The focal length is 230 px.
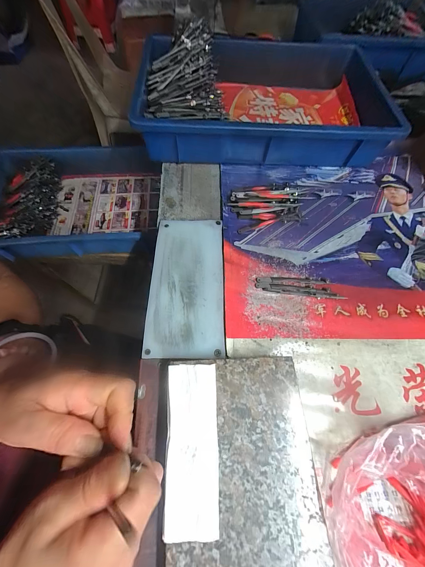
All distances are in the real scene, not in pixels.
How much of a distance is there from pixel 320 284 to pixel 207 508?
0.267 m

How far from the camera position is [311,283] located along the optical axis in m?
0.310

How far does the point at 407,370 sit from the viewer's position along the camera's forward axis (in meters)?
0.269

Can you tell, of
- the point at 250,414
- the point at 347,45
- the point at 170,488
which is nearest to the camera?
the point at 170,488

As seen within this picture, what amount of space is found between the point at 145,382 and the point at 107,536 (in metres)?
0.126

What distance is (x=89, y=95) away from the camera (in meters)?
0.878

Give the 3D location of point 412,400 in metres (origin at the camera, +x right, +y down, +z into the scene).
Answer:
(0.225, 0.131, 0.255)

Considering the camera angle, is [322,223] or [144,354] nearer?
[144,354]

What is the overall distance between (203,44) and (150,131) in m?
0.240

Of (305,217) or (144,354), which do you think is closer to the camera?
(144,354)

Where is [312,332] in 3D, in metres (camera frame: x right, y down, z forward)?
(0.125, 0.061, 0.283)

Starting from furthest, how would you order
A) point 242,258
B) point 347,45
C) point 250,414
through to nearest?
point 347,45
point 242,258
point 250,414

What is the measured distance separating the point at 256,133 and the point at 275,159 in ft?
0.243

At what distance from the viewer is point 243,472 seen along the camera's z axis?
201 mm

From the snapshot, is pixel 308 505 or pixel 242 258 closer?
pixel 308 505

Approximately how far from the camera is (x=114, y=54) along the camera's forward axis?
6.122 feet

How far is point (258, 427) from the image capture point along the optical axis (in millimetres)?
216

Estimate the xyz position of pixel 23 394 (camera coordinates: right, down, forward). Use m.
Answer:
(-0.140, 0.082, 0.168)

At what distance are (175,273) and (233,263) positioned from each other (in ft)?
0.267

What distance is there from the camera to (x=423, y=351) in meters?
0.280

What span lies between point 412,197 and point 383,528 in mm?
453

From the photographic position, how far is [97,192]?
605 mm

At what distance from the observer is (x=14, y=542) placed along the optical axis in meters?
0.138
